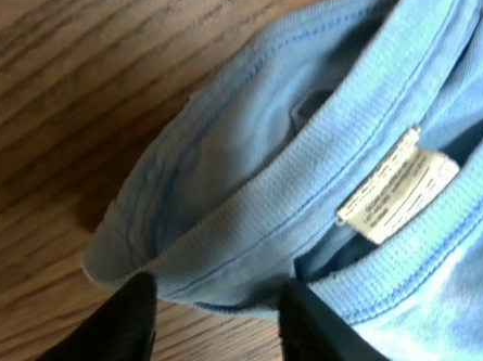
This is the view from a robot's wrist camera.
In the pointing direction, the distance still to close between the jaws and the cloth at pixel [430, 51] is 2.5 centimeters.
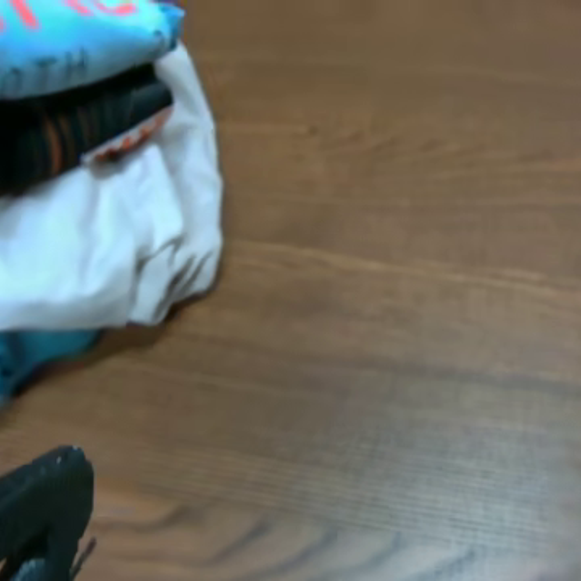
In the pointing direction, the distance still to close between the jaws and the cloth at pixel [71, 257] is 15.2 centimeters.
